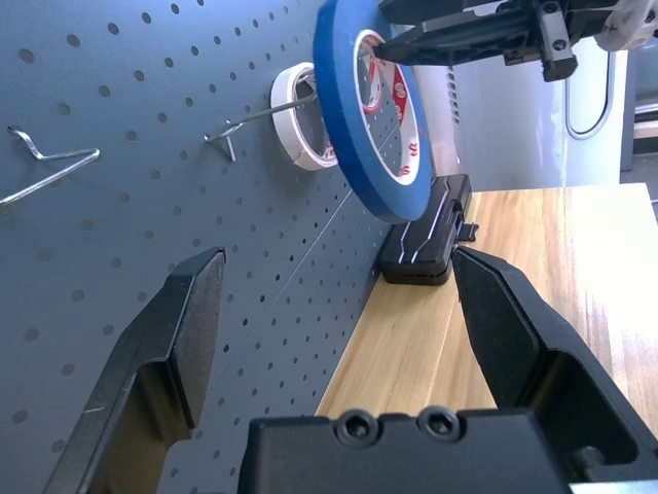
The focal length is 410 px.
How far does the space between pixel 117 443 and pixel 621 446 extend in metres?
0.084

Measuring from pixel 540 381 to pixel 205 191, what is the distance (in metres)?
0.238

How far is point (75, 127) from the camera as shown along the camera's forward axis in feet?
0.659

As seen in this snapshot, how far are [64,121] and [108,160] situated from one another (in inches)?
1.04

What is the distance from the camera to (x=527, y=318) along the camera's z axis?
0.089 meters

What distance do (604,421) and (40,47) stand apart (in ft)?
0.818

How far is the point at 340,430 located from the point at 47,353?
188 mm

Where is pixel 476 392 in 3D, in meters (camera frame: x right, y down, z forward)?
(0.134, 0.129, 0.362)

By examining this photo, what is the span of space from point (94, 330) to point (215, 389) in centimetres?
10.2

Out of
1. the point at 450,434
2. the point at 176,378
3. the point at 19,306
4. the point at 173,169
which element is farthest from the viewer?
the point at 173,169

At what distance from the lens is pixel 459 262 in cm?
12.7

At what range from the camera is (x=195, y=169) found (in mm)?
269

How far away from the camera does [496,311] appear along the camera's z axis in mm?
102

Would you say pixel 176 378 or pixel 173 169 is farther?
pixel 173 169

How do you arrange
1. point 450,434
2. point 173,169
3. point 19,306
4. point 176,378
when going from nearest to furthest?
point 450,434 < point 176,378 < point 19,306 < point 173,169

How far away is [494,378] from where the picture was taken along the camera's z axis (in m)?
0.102

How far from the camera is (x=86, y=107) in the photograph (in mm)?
206

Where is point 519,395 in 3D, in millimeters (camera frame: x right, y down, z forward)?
(43, 33, 90)

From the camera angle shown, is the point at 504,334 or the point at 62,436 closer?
the point at 504,334

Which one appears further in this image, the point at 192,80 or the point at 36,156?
the point at 192,80

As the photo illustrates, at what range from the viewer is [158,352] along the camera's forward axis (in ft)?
0.259

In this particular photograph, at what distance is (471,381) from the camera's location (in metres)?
0.373

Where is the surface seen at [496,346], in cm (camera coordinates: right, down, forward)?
(4.3, 2.4, 10.2)
